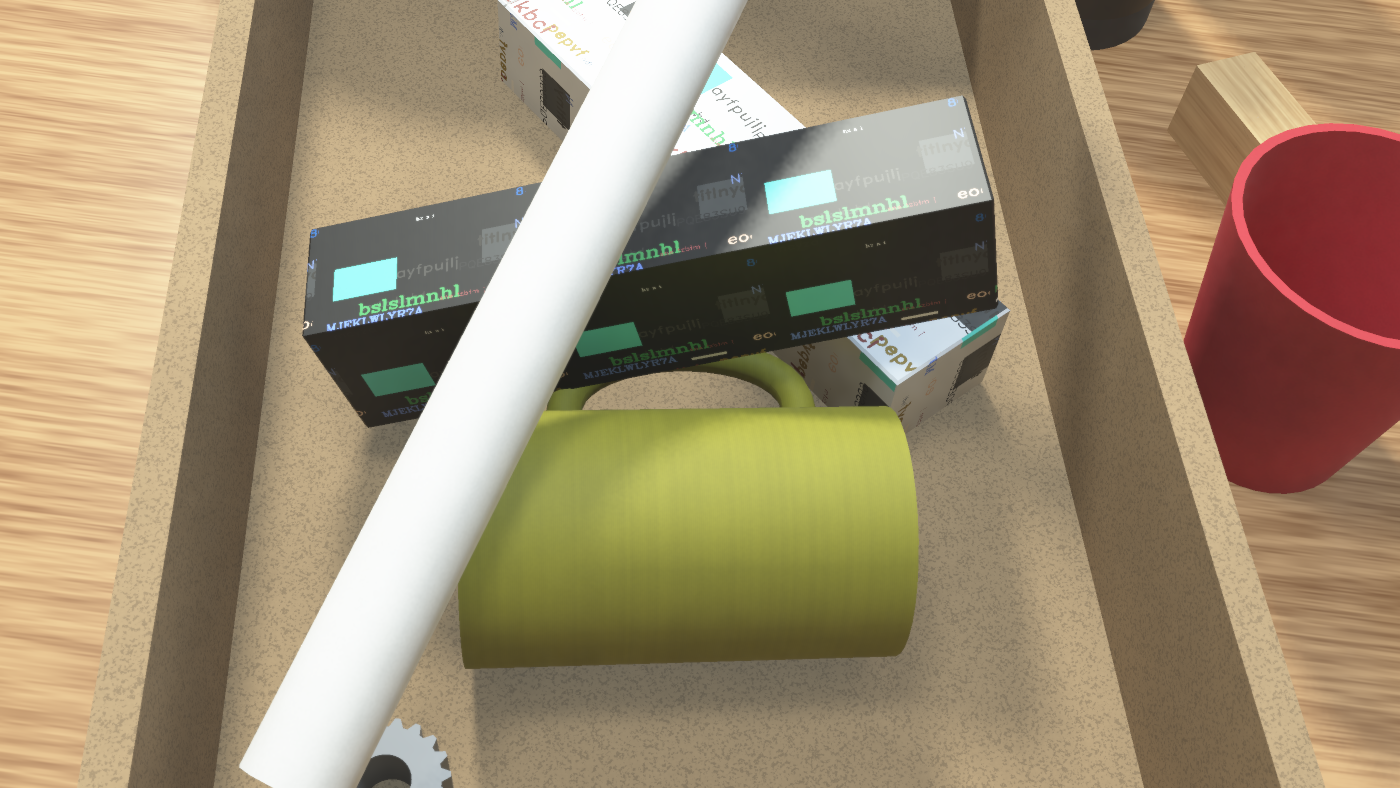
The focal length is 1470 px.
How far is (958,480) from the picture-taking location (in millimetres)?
441

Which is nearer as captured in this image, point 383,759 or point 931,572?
point 383,759

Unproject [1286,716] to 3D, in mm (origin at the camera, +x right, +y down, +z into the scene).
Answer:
(129, 71, 325)

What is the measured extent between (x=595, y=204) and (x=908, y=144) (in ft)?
0.285

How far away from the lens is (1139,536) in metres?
0.390

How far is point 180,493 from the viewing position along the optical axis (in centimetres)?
34.1

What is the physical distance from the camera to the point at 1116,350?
40.4 centimetres

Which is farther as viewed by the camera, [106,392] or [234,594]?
[106,392]

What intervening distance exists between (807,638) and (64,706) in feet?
0.636

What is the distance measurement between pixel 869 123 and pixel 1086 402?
0.109 meters

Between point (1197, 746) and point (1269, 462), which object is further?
point (1269, 462)

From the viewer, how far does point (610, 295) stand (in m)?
0.378

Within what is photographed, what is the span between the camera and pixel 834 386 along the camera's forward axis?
0.442 metres

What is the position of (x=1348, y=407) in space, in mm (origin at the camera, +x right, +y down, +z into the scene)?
(176, 4, 399)

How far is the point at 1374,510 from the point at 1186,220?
121 mm

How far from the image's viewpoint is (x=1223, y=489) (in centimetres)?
35.9

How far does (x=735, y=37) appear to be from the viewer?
0.547 m
